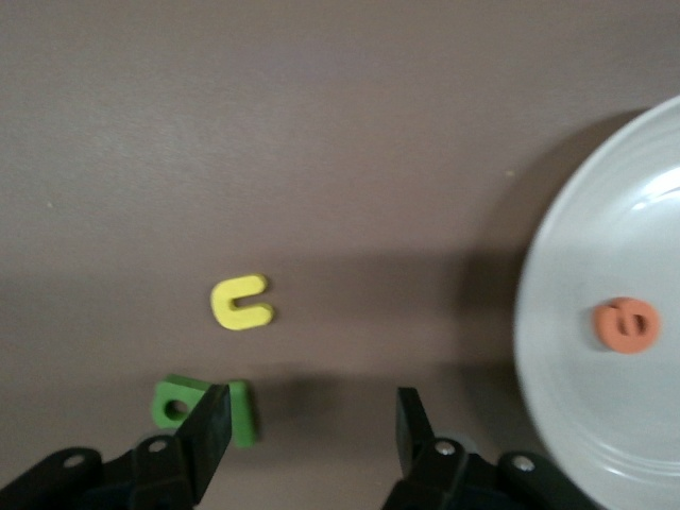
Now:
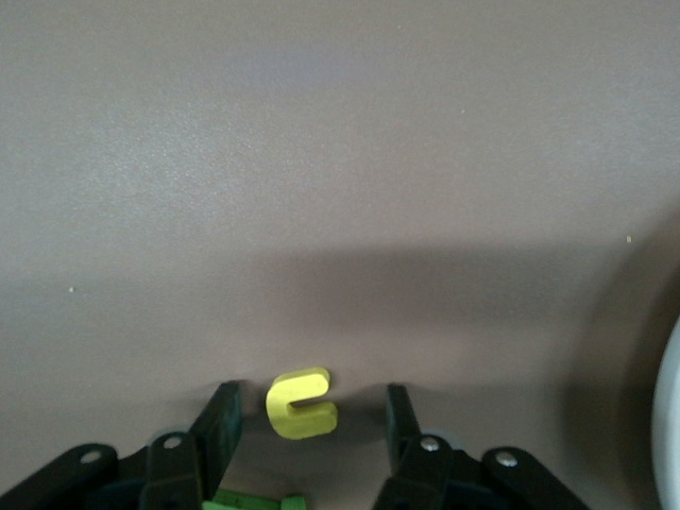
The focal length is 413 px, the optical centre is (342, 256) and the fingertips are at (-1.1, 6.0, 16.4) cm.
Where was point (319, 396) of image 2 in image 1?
[255, 294]
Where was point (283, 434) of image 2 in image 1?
[225, 324]
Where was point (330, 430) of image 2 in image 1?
[266, 323]
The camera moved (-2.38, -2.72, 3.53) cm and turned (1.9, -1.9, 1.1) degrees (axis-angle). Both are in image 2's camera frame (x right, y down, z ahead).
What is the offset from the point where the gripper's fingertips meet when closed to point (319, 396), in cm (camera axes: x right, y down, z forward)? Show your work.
In image 1: (255, 294)
Lens distortion: small
Corrected for the turn = (255, 294) rotated by (-1.9, 1.9, -1.1) degrees = (270, 309)
Parallax in y = 309 - 396 = -87 px
Pixels from centre = 309 - 256 = 53 px
Depth = (focal length * move down - pixels from centre * move ahead) / parallax = (413 * (-2.72) - 53 * 3.53) / (-87) = (-1123.36 - 187.09) / (-87) = -1310.45 / (-87) = 15.1 cm
Right of the camera = (x - centre x) * depth / focal length = (319 - 342) * 15.1 / 413 = -0.8 cm
Down from the camera = (y - centre y) * depth / focal length = (396 - 256) * 15.1 / 413 = 5.1 cm
Offset = (right, down, depth) - fingertips = (-0.8, 5.1, 15.1) - (-1.1, 6.0, 16.4) = (0.3, -0.9, -1.3) cm
Between the fingers? yes
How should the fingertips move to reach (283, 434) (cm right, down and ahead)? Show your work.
In image 1: (225, 324)
Lens distortion: small
Corrected for the turn = (225, 324) rotated by (-1.9, 1.9, -1.1) degrees = (240, 340)
Parallax in y = 340 - 434 = -94 px
Pixels from centre = 340 - 256 = 84 px
Depth = (focal length * move down - pixels from centre * move ahead) / parallax = (413 * (-2.72) - 84 * 3.53) / (-94) = (-1123.36 - 296.52) / (-94) = -1419.88 / (-94) = 15.1 cm
Right of the camera = (x - centre x) * depth / focal length = (283 - 342) * 15.1 / 413 = -2.2 cm
Down from the camera = (y - centre y) * depth / focal length = (434 - 256) * 15.1 / 413 = 6.5 cm
Offset = (right, down, depth) - fingertips = (-2.2, 6.5, 15.1) - (-1.1, 6.0, 16.4) = (-1.1, 0.5, -1.3) cm
Between the fingers? yes
